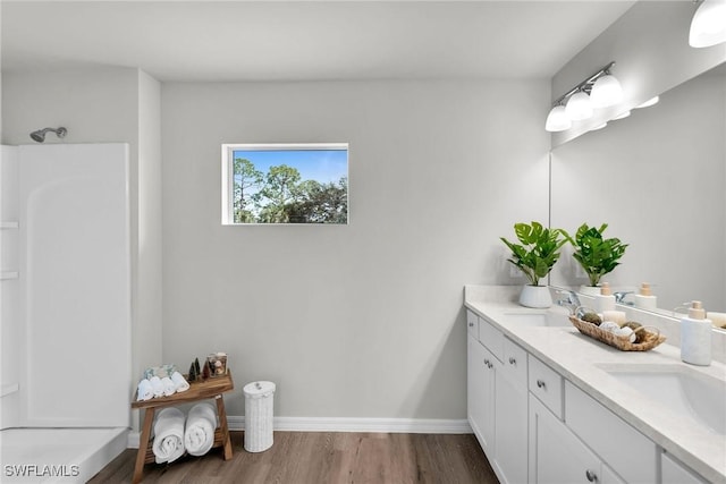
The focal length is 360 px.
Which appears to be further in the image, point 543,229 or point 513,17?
point 543,229

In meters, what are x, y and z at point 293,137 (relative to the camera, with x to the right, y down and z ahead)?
(-0.49, -0.74, 2.55)

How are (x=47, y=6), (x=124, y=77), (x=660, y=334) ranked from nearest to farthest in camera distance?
(x=660, y=334) < (x=47, y=6) < (x=124, y=77)

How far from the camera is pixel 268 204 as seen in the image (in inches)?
108

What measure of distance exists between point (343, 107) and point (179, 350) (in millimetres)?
2079

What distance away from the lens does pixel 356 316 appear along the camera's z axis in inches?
100.0

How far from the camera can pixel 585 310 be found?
66.8 inches

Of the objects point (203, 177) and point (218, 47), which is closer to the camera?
point (218, 47)

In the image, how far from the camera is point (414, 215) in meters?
2.51

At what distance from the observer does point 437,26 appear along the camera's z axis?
1.88m

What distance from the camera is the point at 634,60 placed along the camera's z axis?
174 cm

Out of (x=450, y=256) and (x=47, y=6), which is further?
(x=450, y=256)

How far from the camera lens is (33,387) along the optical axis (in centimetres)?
236

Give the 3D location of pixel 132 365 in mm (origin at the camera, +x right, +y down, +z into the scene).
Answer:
(-1501, 804, 2348)

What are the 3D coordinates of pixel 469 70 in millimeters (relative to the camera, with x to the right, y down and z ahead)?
(697, -1125, 2371)

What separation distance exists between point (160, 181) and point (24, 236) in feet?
2.91

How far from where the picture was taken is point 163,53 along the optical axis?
2154 mm

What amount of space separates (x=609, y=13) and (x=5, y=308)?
3.91 m

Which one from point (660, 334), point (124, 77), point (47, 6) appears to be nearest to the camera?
point (660, 334)

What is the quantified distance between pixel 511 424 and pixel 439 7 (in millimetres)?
2026

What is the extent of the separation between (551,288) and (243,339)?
2.14 metres

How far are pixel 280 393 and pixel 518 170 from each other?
89.6 inches

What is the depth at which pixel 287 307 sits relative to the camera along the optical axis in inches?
101
